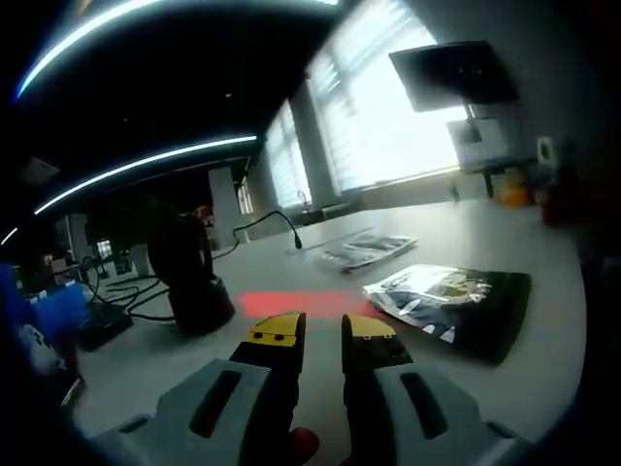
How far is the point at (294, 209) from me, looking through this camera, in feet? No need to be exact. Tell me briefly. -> Close to 12 feet.
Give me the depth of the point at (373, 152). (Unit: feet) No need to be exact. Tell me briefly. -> Roughly 6 feet from the viewpoint.
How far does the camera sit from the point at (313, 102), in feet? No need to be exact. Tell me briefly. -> I'd say 8 feet.
